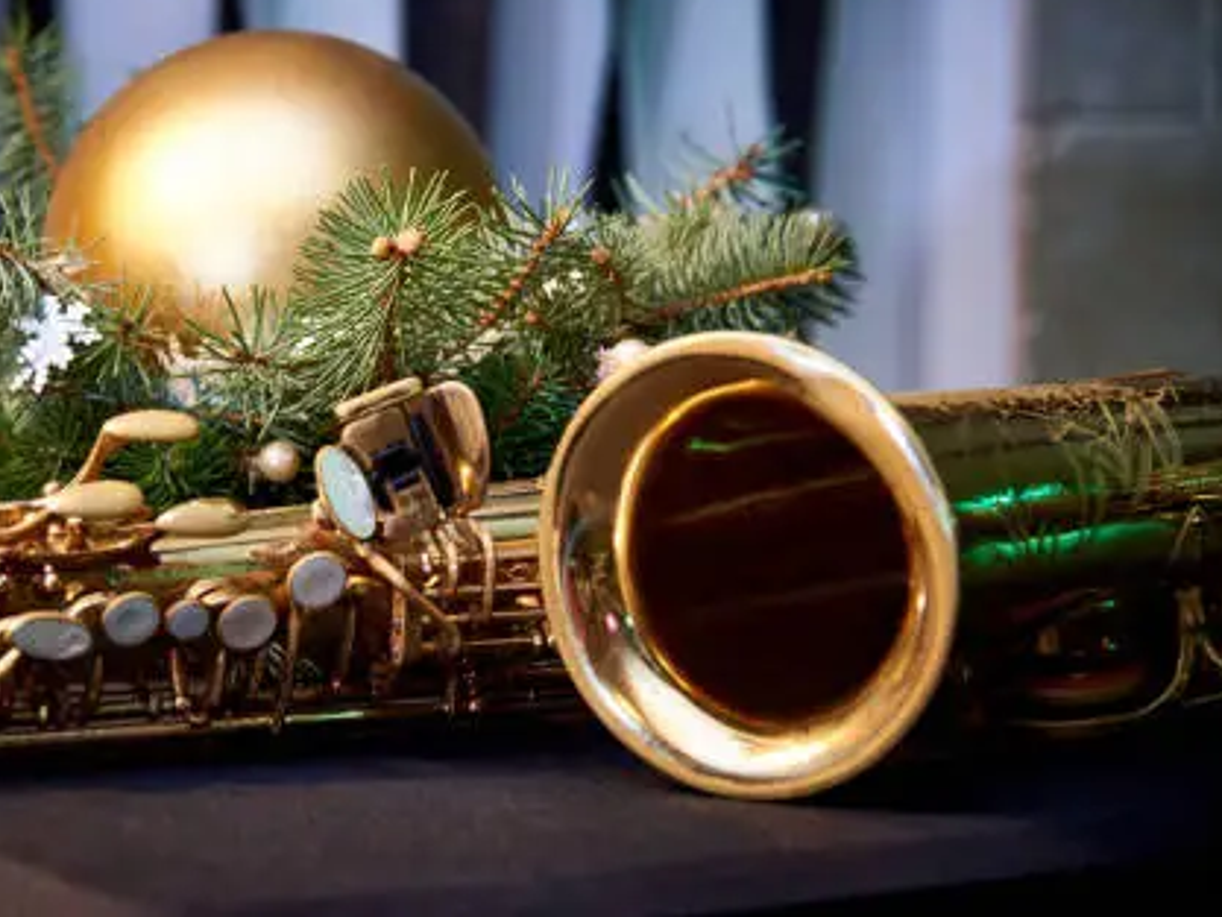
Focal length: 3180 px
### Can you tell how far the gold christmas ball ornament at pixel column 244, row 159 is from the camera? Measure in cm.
103.7 cm

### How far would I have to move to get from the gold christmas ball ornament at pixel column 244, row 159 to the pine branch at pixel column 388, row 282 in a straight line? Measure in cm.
11.4 cm

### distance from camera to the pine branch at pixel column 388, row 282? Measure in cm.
94.1 cm

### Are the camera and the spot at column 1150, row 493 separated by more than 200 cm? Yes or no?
no

